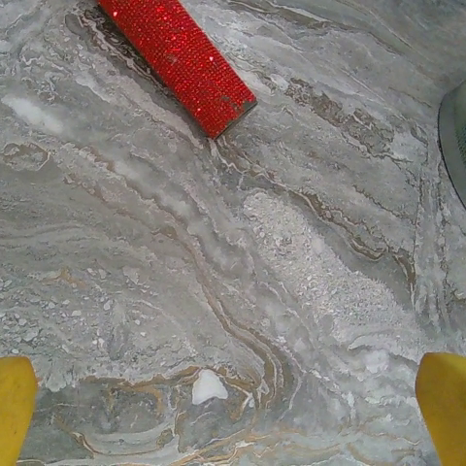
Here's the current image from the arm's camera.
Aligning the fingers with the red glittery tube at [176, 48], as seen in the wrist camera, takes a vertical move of 7.4 centimetres up.
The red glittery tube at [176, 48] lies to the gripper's left.
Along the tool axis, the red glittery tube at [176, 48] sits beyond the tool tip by 18.2 centimetres.
